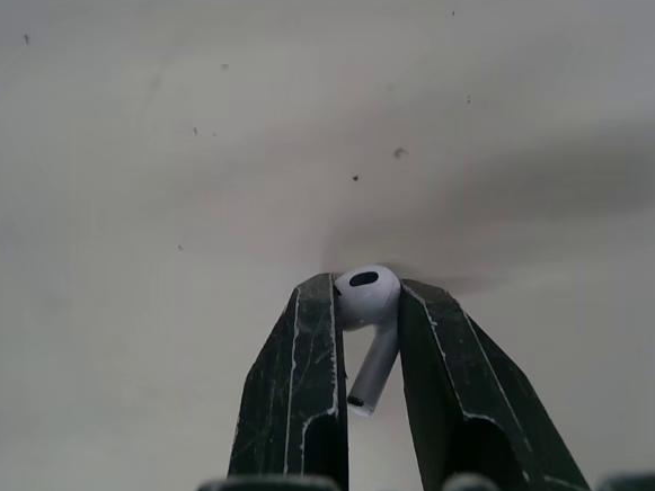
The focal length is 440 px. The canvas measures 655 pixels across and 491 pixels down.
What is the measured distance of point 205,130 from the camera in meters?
0.105

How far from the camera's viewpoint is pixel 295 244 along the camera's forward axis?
0.108 meters

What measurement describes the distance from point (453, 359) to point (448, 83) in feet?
0.195

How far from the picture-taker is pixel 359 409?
0.093 m

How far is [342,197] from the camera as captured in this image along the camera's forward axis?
0.341 feet

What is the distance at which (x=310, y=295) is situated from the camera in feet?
0.275

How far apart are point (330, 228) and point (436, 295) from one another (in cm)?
3.2

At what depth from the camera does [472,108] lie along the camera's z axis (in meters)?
0.095

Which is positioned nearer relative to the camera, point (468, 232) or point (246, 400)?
point (246, 400)

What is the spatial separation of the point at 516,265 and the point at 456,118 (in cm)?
3.7

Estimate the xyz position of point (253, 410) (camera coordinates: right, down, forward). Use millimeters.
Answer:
(-10, 23, 61)

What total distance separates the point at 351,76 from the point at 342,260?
4.2 cm

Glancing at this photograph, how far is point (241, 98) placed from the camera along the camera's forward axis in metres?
0.102

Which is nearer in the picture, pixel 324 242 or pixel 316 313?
pixel 316 313

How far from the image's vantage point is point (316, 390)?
6.2 centimetres

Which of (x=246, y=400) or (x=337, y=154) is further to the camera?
(x=337, y=154)

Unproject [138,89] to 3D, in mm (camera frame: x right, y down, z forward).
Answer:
(-45, -37, 105)

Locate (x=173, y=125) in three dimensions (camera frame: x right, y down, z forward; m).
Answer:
(-0.037, -0.029, 0.106)

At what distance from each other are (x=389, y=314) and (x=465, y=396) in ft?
0.110

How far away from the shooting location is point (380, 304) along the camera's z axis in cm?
9.3

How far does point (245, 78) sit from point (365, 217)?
42 millimetres
